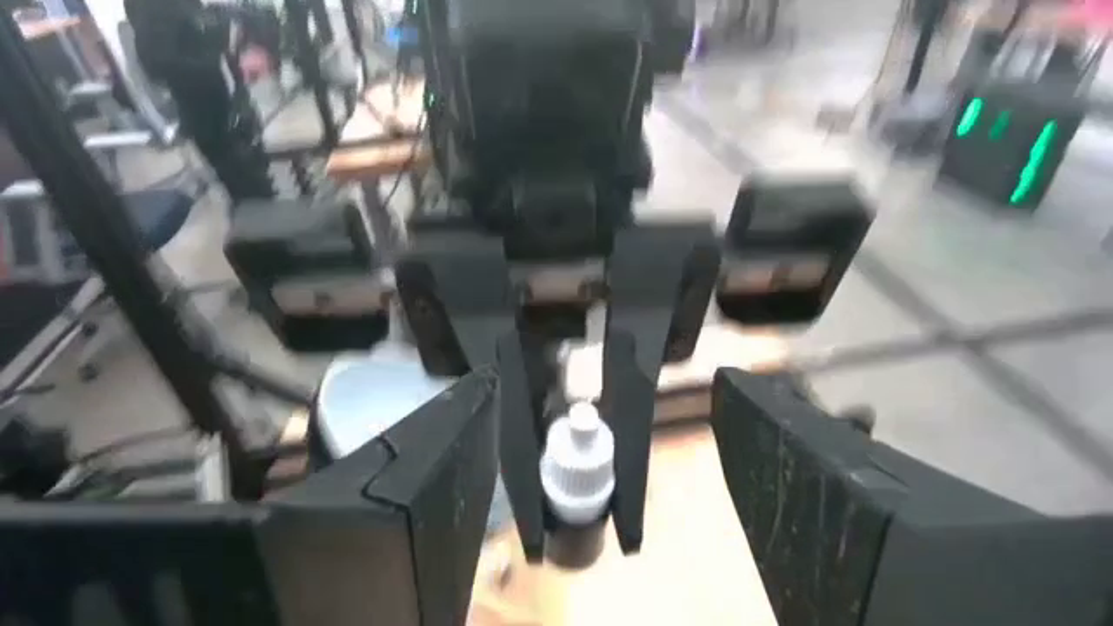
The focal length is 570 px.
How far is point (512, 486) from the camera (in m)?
0.138
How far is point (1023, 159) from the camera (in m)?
2.819
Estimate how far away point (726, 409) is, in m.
0.099
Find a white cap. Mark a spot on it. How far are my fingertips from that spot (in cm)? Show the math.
Where the fingertips would meet: pixel (609, 409), depth: about 10.9 cm
White cap: pixel (578, 459), depth: about 12.0 cm
Ahead = object depth - fingertip depth = 12.0 - 10.9 = 1.1 cm
Right of the fingertips: about -0.6 cm
Down from the fingertips: about 1.3 cm
Straight-line distance = sqrt(ahead^2 + right^2 + down^2) = sqrt(1.1^2 + (-0.6)^2 + 1.3^2) = 1.8 cm
